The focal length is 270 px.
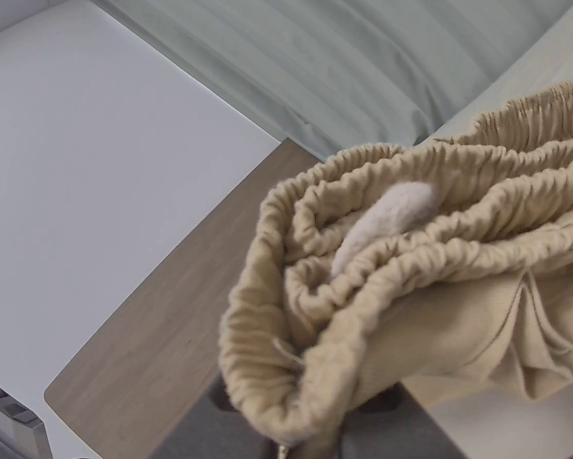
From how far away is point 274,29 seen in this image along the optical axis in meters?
0.906

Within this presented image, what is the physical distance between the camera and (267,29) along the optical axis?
0.916 metres

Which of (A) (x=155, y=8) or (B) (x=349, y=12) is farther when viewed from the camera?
(A) (x=155, y=8)

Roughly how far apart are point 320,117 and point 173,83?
84.6cm

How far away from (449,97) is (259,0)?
84.5cm

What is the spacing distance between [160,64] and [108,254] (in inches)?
43.18

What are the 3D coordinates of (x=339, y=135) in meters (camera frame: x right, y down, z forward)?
(0.242, -0.424, 1.162)

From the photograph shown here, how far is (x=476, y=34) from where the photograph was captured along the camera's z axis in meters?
0.559

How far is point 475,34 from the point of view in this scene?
56.1 cm

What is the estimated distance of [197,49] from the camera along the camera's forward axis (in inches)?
45.80

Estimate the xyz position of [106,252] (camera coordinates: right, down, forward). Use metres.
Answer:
(-0.671, 0.110, 0.917)

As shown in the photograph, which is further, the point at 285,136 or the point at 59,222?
the point at 285,136

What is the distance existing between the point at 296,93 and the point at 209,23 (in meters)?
0.567

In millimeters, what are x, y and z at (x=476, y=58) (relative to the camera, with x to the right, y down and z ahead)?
(621, -523, 622)

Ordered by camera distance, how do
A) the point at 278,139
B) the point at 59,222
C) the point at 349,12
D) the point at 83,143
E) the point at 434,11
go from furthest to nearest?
the point at 278,139, the point at 83,143, the point at 59,222, the point at 349,12, the point at 434,11

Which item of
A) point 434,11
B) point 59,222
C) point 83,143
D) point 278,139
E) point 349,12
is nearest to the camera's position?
point 434,11

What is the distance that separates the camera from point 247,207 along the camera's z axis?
1124mm

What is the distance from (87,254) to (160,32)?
1.228 meters

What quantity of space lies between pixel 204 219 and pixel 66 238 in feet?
1.818

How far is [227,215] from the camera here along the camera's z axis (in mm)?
1088

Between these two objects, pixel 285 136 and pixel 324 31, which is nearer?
pixel 324 31

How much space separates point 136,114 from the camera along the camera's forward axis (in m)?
1.145

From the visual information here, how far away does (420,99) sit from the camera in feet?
2.735
